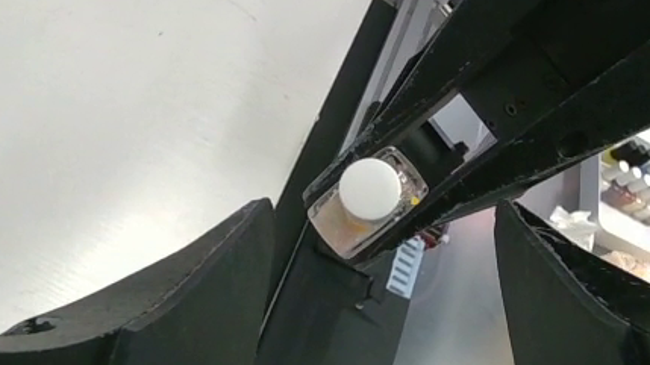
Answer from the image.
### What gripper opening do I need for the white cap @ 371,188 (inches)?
0.6 in

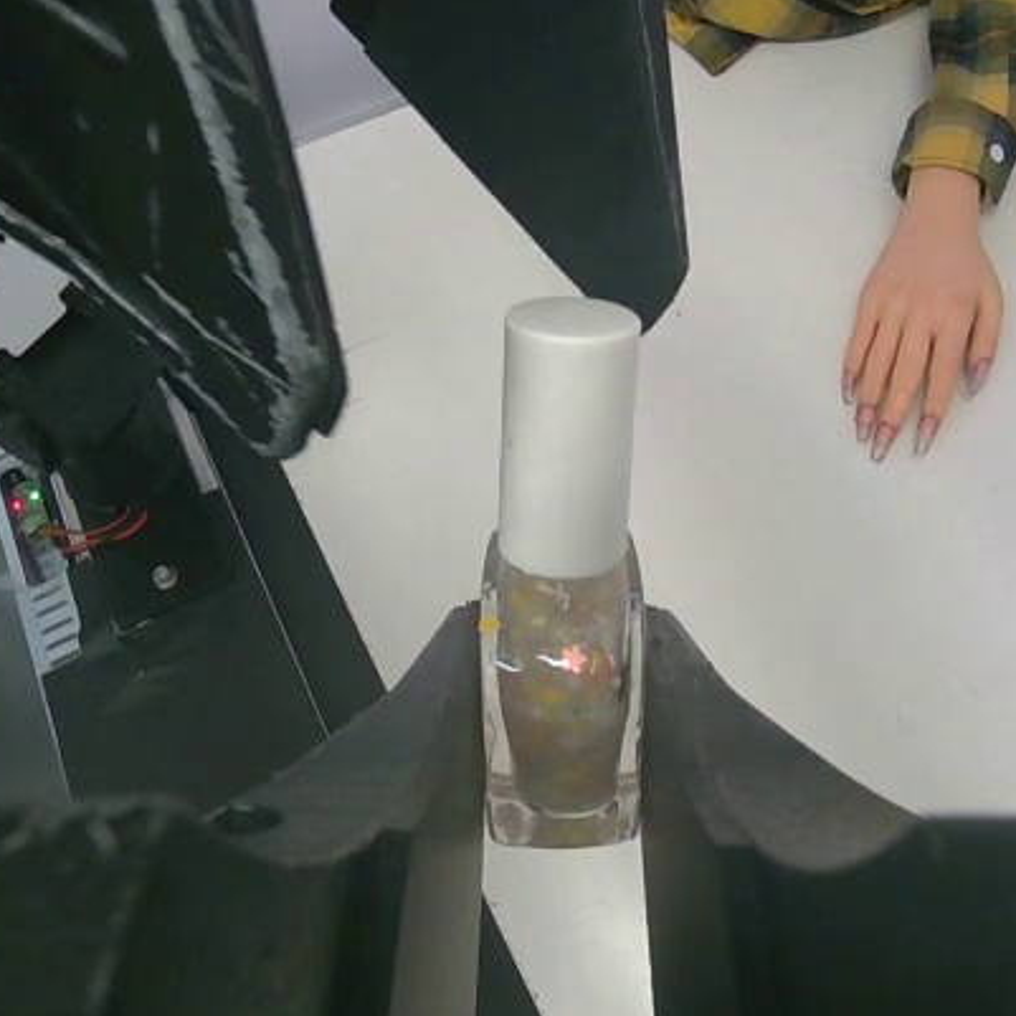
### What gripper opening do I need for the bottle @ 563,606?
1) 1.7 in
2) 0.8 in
2) 0.8 in

